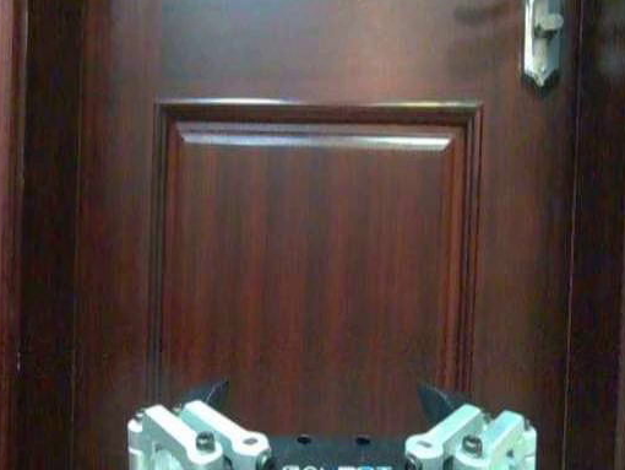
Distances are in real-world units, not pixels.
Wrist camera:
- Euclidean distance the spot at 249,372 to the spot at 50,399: 27.0 cm
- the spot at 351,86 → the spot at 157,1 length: 29.1 cm
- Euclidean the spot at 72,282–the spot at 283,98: 35.9 cm
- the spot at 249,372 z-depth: 54.6 cm
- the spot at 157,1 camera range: 57.1 cm
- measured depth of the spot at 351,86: 54.2 cm
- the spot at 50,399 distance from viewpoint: 52.4 cm
